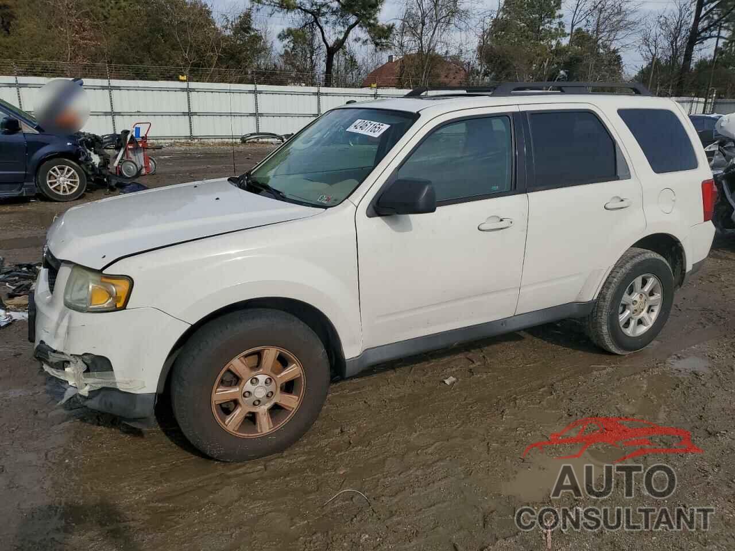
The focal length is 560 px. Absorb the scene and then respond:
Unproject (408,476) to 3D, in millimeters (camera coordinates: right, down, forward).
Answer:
(219, 1075, 3010)

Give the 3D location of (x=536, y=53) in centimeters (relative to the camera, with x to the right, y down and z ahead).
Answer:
(1303, -1710, 4344)

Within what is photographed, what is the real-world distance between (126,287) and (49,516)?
116 centimetres

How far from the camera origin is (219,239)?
2799 mm

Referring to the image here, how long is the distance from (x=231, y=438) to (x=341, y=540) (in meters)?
0.82

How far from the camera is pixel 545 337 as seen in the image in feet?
16.0

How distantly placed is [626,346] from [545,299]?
1.02 meters

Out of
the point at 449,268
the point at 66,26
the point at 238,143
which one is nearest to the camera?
the point at 449,268

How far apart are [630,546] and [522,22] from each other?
48.2 metres

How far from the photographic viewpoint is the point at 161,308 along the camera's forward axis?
2660mm

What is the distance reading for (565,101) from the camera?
394 cm

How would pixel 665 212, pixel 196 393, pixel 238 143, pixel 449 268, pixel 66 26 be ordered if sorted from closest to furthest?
pixel 196 393 < pixel 449 268 < pixel 665 212 < pixel 238 143 < pixel 66 26

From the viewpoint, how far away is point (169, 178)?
13289mm

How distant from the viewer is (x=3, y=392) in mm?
3785

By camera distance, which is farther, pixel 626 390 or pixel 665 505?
pixel 626 390

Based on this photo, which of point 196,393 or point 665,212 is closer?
point 196,393

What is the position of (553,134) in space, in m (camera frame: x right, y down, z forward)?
(1.26, -0.96, 3.83)

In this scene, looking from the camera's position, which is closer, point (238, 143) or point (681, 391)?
point (681, 391)

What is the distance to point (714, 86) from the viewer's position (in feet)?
129

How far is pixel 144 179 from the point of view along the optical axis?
510 inches

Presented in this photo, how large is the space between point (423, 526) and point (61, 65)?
26290 millimetres

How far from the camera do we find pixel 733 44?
128 feet

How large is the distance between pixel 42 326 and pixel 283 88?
23335mm
